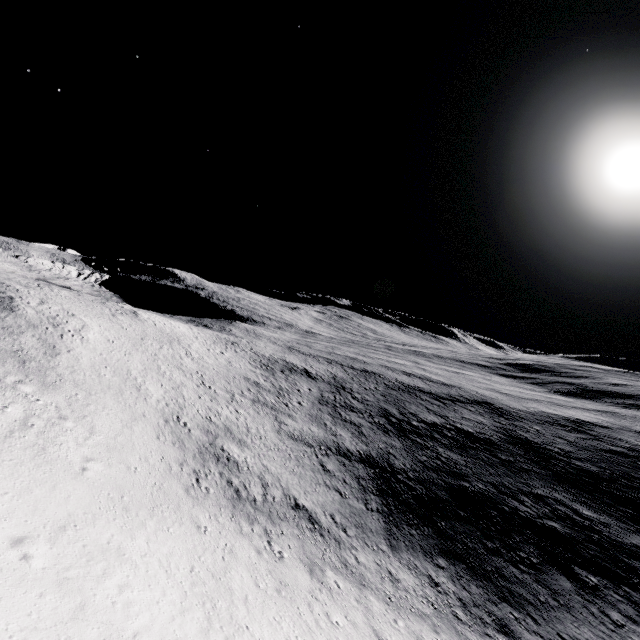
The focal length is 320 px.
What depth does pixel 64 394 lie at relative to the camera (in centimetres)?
2753

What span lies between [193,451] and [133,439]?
215 inches

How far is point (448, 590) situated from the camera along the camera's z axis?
85.0ft

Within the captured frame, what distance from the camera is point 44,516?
16.3m

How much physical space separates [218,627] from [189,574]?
372 centimetres

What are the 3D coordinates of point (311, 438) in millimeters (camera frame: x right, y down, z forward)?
(-1145, 15958, 43094)

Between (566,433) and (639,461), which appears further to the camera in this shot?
(566,433)

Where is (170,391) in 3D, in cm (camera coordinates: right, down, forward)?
(-1793, 857, 3838)

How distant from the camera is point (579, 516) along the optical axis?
121 ft

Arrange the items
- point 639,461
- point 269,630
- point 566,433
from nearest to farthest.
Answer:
1. point 269,630
2. point 639,461
3. point 566,433

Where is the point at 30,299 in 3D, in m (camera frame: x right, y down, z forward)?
(-35.28, -2.50, 39.00)

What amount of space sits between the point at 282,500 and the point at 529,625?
2082cm

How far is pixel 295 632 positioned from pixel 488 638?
1478 cm

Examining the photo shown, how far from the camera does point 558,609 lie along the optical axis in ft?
82.4

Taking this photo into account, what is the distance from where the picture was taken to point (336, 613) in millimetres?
20172

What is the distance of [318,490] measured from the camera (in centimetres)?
3359

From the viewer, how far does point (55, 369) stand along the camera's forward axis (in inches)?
1172

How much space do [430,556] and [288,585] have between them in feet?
50.1

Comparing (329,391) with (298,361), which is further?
(298,361)

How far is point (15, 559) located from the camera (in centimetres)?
1316

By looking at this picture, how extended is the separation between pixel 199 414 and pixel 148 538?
60.7 feet

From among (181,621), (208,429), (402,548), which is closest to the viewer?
(181,621)

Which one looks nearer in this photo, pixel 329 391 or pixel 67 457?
pixel 67 457
